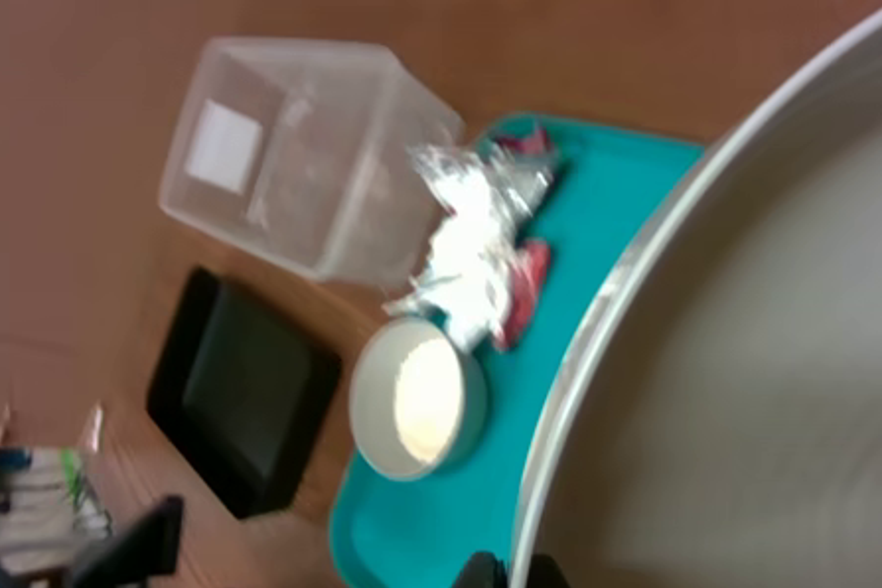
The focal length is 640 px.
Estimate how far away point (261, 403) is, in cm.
67.2
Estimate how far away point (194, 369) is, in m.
0.758
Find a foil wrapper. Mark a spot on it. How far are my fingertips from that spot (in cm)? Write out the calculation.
Where the fingertips would meet: at (507, 587), depth ≈ 9.5 cm
Foil wrapper: at (490, 184), depth ≈ 46.0 cm
Forward = object depth - fingertip depth = 46.0 - 9.5 = 36.5 cm
Right of the fingertips ≈ -1.3 cm
Down from the fingertips ≈ -15.5 cm
Straight-line distance = √(forward² + right² + down²) = √(36.5² + (-1.3)² + (-15.5)²) = 39.7 cm
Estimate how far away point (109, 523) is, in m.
0.841
